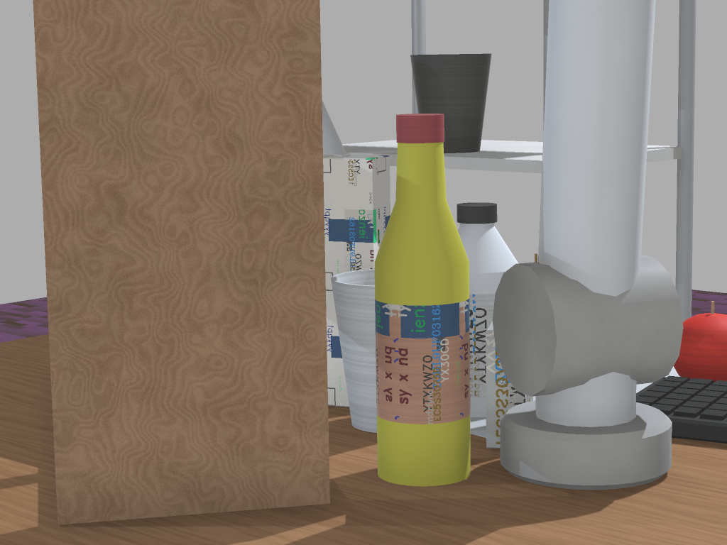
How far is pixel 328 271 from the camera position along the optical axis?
3.756 feet

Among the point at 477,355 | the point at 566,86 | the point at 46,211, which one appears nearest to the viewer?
the point at 46,211

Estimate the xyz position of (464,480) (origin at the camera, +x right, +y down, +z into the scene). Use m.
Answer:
(0.064, 0.132, 0.958)

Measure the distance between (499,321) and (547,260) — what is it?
5.9cm

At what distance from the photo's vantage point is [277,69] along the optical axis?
86.6 cm

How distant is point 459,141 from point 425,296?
0.39 meters

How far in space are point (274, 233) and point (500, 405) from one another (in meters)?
0.23

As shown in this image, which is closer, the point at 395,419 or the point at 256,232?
the point at 256,232

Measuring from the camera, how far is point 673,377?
116.1 cm

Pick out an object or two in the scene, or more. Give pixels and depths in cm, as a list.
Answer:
- bottle (422, 321): 93.0 cm

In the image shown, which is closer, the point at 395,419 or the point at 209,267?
the point at 209,267

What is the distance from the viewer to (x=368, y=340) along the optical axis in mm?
1059

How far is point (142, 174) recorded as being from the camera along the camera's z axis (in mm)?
858

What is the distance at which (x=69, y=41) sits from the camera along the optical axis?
2.754 feet

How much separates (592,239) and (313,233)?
17.3cm

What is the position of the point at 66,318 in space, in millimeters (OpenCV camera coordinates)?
(-170, 27, 860)

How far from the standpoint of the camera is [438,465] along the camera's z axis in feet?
3.10

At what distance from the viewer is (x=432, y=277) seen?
3.040 ft
